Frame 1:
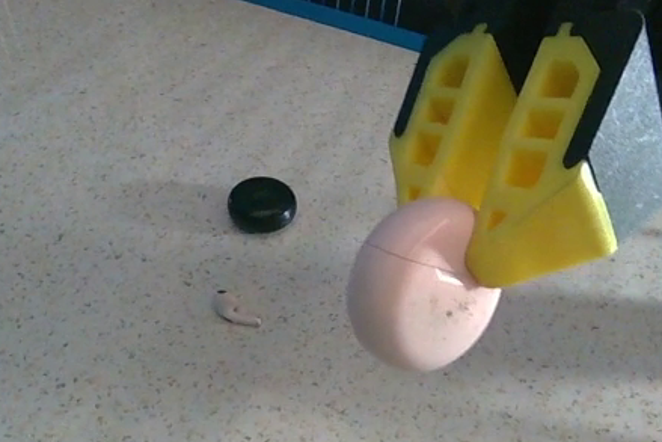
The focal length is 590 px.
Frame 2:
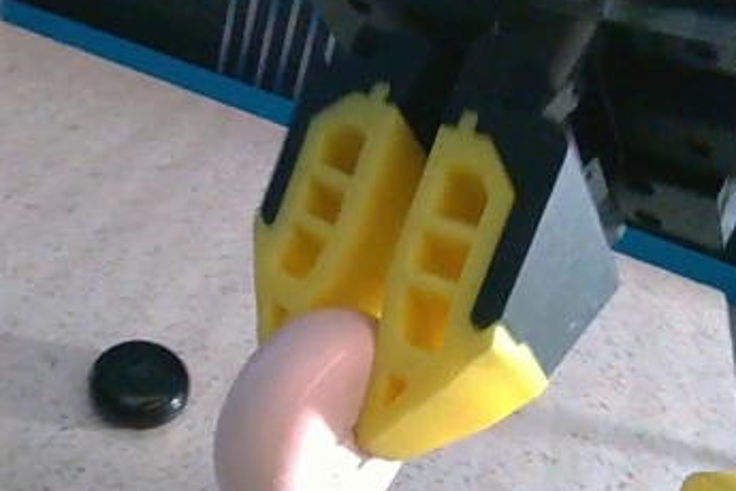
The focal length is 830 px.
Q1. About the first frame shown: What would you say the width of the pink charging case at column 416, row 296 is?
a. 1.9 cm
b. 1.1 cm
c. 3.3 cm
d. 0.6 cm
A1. c

